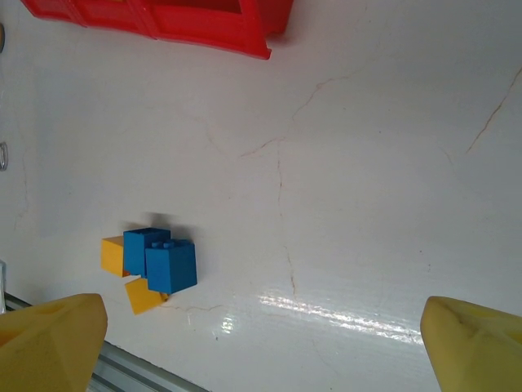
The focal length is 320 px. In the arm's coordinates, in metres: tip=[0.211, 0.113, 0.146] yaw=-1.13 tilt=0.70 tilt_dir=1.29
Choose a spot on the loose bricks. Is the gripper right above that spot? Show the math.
Loose bricks: pixel (160, 261)
Going straight down, the gripper lands at: (376, 243)
Gap right in the image ≈ -0.174 m
Gap up in the image ≈ -0.029 m
Image right, in the arm's axes = (cos(yaw), sin(yaw)) = (cos(-1.13), sin(-1.13)) = (0.427, -0.904)
Image up, in the arm's axes = (-sin(yaw), cos(yaw)) = (0.904, 0.427)
Move = gap right × image right + gap up × image up = -0.174 × (0.427, -0.904) + (-0.029) × (0.904, 0.427) = (-0.101, 0.145) m
Target = tip + move = (0.211, 0.113) + (-0.101, 0.145) = (0.110, 0.258) m
Distance to move = √((-0.101)² + 0.145²) = 0.177 m
Lined up (within 0.02 m)? 0.177 ≥ 0.02, so no
